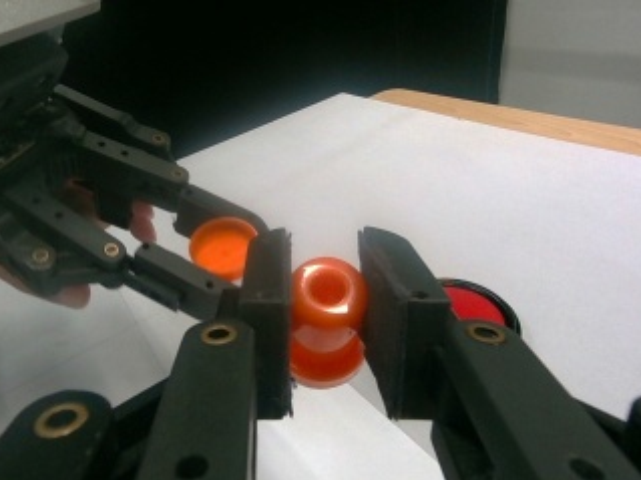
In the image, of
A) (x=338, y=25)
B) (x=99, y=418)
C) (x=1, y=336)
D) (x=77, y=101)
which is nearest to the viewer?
(x=99, y=418)

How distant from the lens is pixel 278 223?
36.4cm

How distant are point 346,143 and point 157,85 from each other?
45.0 centimetres

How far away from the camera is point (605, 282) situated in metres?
0.262

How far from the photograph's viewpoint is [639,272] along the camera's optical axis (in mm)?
265

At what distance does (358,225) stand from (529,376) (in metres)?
0.285

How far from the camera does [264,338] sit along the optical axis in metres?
0.073

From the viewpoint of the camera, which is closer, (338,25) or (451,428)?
(451,428)

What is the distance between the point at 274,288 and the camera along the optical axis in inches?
3.01

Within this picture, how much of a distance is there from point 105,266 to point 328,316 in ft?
0.301

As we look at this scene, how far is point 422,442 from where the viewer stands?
0.645ft

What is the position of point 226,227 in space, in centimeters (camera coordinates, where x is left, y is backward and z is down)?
(3.7, -16.9, -0.5)

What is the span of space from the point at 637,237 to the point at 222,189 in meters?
0.333

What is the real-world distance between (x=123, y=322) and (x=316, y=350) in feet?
0.781

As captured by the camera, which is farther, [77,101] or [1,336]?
[1,336]

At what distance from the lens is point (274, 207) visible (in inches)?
15.27

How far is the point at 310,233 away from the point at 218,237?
0.596 feet

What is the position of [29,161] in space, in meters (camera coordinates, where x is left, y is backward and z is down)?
(0.107, -0.152, -0.029)

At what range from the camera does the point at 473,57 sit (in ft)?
4.650

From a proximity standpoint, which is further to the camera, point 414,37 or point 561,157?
point 414,37

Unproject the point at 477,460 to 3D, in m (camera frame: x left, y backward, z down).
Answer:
(-0.022, -0.064, 0.031)

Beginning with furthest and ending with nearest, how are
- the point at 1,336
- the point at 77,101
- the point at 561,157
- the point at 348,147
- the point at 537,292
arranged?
the point at 348,147
the point at 561,157
the point at 1,336
the point at 537,292
the point at 77,101

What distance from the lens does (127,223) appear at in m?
0.199
